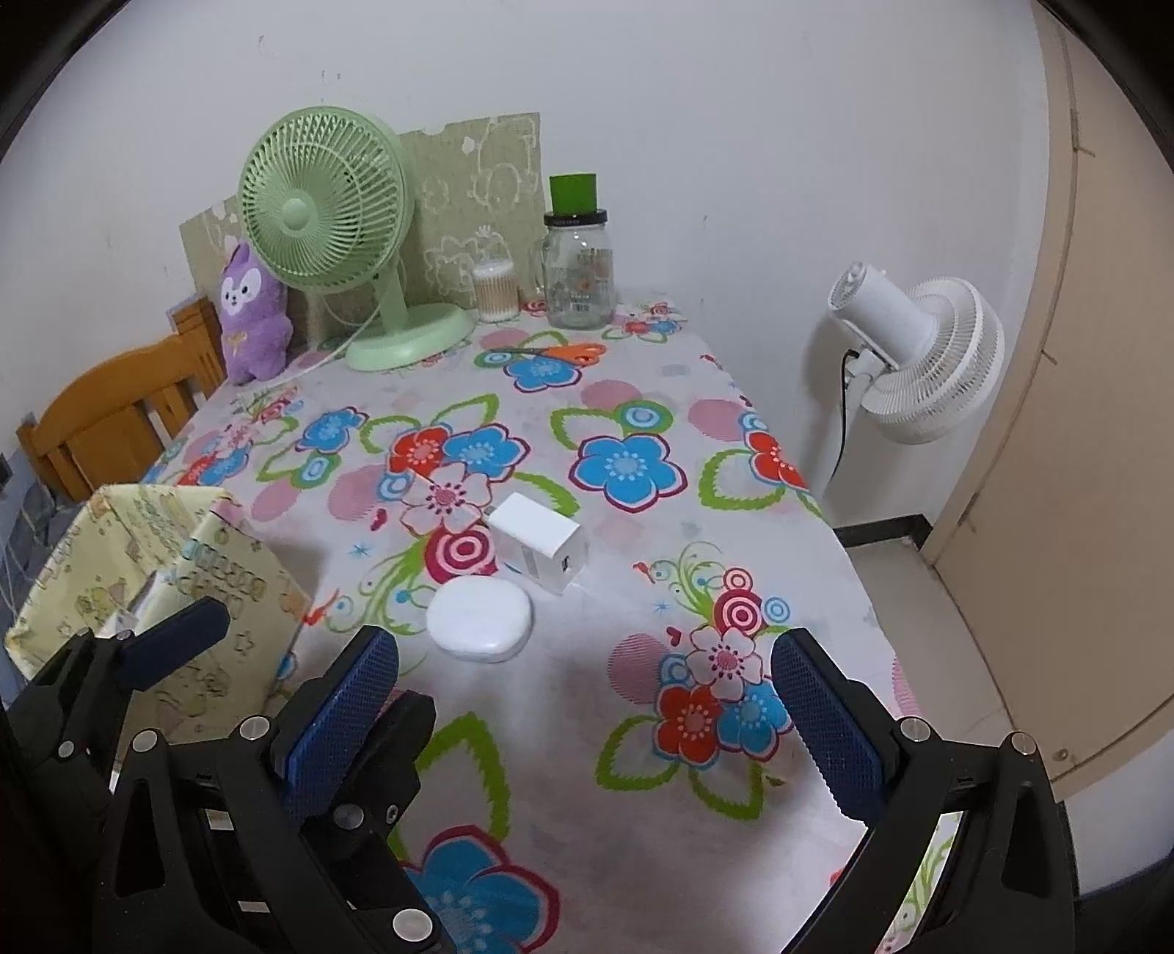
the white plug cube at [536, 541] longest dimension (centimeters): 5.7
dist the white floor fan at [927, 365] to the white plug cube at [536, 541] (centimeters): 59.2
